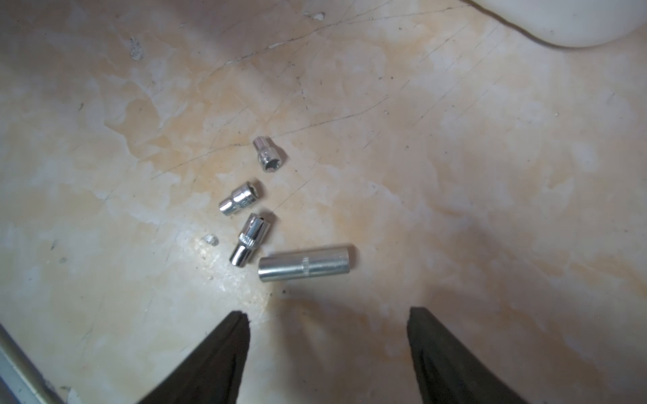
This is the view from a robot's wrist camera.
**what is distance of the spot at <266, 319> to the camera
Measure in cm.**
Approximately 12.0 centimeters.

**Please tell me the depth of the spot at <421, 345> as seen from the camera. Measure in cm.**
About 8.5 centimeters from the camera.

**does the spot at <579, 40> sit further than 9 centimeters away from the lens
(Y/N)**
Y

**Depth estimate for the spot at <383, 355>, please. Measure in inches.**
About 4.6 inches from the camera.

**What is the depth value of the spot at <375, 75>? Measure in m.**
About 0.139 meters from the camera.

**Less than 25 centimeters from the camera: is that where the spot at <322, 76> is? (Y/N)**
Y

